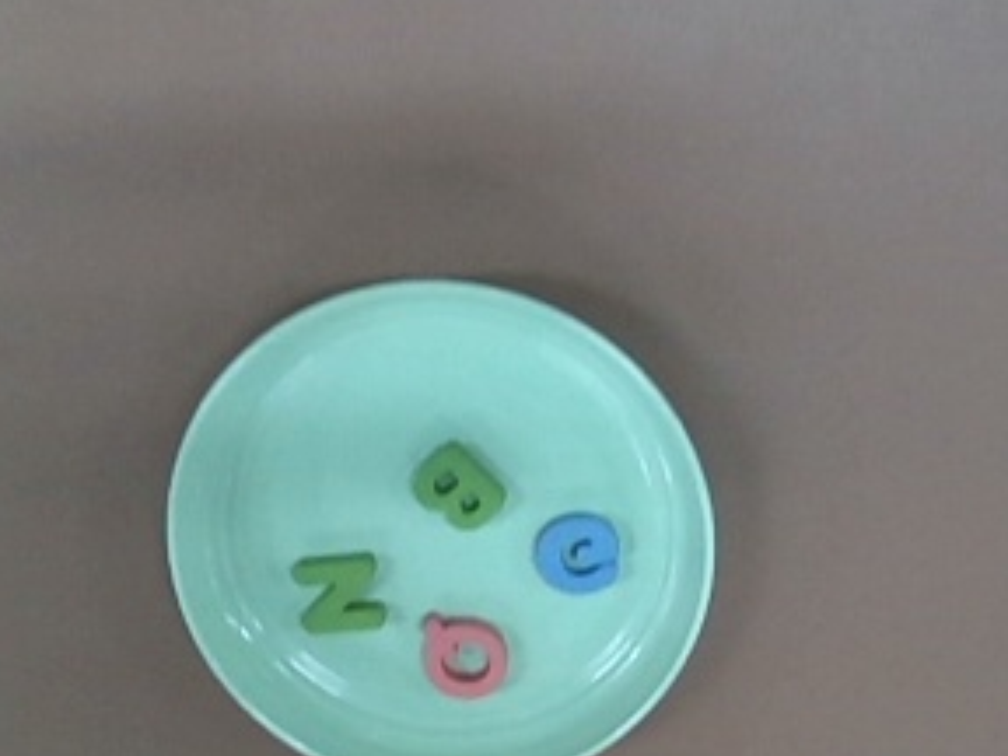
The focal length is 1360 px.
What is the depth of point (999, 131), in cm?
46.4
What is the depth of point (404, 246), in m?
0.484
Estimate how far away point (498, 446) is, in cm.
50.1
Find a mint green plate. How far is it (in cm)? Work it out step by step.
Position in the image: (330, 526)
Edge pixels: (169, 537), (712, 537)
Apparent size = 712 - 169 = 543 px
True size ≈ 19.7 cm
Distance = focal length * true size / apparent size = 1360 * 19.7 / 543 = 49.3 cm
